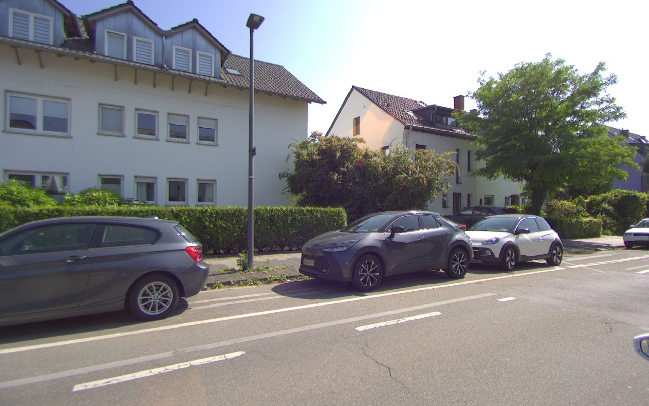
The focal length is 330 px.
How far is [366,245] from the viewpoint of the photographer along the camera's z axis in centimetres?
655

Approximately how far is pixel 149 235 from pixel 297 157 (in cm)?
1132

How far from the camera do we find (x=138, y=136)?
13996 millimetres

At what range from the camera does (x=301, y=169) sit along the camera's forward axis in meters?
15.0

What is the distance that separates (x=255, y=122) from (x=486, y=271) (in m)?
12.6

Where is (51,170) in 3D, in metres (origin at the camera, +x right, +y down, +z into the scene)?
(-11.91, -1.47, 14.41)

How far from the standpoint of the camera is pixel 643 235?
591 inches

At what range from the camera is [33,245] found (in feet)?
13.3

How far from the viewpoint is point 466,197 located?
24607 mm

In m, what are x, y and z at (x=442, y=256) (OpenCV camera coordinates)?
(2.65, 1.13, 7.66)

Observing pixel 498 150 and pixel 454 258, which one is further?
pixel 498 150

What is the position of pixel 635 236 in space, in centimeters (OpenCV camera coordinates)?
(1433, 139, 1547)

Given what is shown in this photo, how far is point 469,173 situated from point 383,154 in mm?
11850

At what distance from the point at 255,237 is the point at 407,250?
543cm

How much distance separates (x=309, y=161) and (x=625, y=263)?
10708 millimetres

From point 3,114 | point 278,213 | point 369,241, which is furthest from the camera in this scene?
point 3,114

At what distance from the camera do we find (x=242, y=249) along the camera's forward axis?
26.7ft

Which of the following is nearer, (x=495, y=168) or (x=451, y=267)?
(x=451, y=267)

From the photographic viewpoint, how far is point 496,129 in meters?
19.1

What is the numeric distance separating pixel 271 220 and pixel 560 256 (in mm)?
9203

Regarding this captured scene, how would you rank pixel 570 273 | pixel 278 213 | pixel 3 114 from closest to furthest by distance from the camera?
pixel 570 273
pixel 278 213
pixel 3 114

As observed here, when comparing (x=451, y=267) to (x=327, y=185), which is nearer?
(x=451, y=267)

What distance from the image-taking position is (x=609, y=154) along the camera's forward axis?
57.6ft
